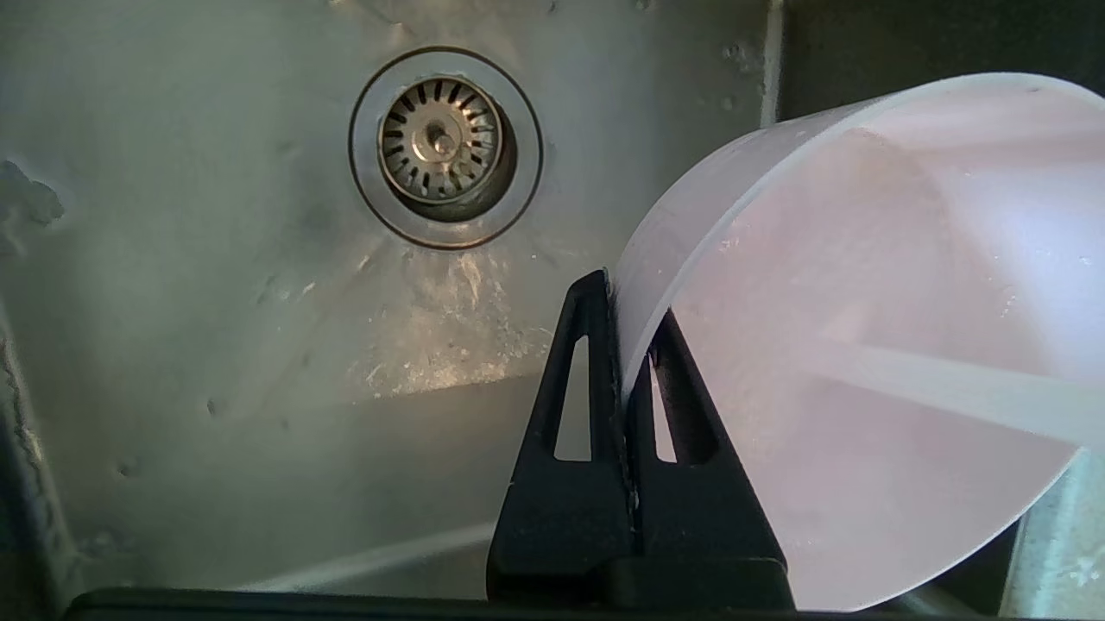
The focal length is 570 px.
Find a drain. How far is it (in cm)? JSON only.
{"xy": [443, 130], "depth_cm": 33.3}
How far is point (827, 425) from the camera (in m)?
0.174
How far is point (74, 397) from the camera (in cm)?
28.2
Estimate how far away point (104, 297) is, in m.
0.279
